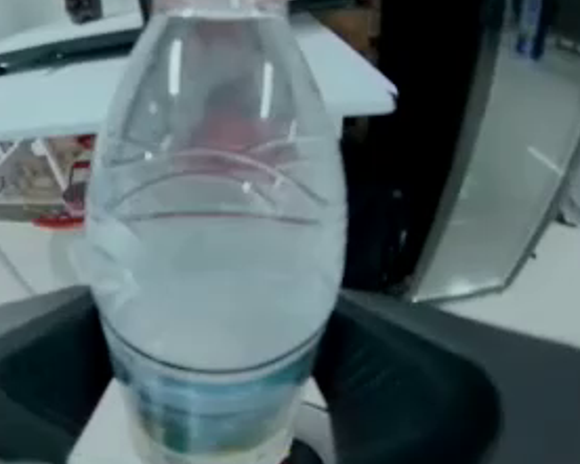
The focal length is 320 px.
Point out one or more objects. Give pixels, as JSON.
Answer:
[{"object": "black cabinet", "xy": [505, 34]}]

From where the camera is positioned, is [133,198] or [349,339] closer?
[133,198]

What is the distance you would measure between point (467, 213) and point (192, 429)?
718mm

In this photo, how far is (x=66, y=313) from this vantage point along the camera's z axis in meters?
0.062

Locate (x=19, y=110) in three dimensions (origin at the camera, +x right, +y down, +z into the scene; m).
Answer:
(-0.313, -0.127, 0.265)

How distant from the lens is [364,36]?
0.749 m

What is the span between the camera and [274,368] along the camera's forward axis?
0.073m

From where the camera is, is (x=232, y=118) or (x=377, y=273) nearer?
(x=232, y=118)

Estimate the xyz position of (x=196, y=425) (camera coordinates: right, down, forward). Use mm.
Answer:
(-22, 52, 79)

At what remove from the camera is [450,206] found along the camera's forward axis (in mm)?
645

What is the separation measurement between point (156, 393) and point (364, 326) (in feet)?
0.168

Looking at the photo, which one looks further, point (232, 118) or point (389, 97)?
point (389, 97)

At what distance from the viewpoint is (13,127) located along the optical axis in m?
0.235

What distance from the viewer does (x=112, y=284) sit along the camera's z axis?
6.2cm

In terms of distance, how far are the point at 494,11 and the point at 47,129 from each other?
0.613 meters

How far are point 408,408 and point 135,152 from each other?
0.076m

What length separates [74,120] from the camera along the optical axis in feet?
0.788

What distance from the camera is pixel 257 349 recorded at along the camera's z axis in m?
0.068
